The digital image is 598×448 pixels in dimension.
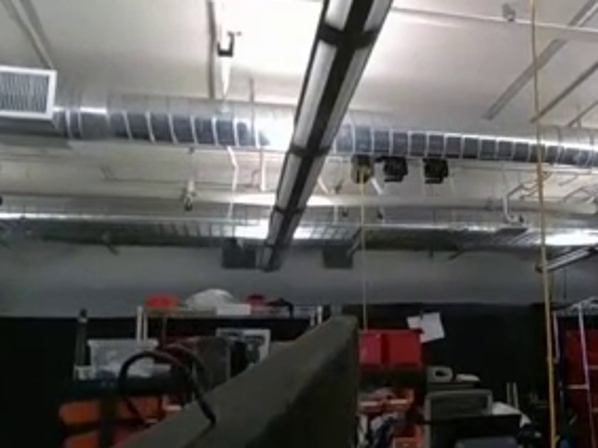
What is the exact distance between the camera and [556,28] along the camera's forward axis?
9.919 ft

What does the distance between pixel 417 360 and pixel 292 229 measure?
2.358 metres

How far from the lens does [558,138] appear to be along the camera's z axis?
12.670 feet

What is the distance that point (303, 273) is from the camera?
16.786 feet

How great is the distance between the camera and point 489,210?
4.771 m

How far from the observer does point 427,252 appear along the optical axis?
5.033 meters

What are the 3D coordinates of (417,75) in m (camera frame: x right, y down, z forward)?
(0.636, -0.799, 3.631)

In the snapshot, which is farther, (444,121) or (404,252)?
(404,252)

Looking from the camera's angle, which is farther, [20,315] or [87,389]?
[20,315]

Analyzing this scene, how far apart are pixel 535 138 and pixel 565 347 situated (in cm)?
173.2

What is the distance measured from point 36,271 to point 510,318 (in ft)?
10.977

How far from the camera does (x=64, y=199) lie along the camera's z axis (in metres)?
4.925

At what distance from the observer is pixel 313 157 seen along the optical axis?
3.407 metres

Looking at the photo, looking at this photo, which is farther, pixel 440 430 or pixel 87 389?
pixel 87 389

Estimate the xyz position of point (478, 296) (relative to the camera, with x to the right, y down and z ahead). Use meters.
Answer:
(1.317, 0.536, 4.905)

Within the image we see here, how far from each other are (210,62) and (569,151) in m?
2.071

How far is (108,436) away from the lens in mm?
2642

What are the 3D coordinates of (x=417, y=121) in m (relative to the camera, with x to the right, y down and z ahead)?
(0.652, -0.563, 3.721)

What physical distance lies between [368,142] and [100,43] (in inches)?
54.65

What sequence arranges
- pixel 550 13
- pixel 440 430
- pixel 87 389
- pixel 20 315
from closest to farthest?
pixel 440 430 < pixel 87 389 < pixel 550 13 < pixel 20 315

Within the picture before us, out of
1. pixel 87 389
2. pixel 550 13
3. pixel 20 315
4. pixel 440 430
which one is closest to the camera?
pixel 440 430

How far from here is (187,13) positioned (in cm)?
332.8

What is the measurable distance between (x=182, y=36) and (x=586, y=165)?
2364 mm
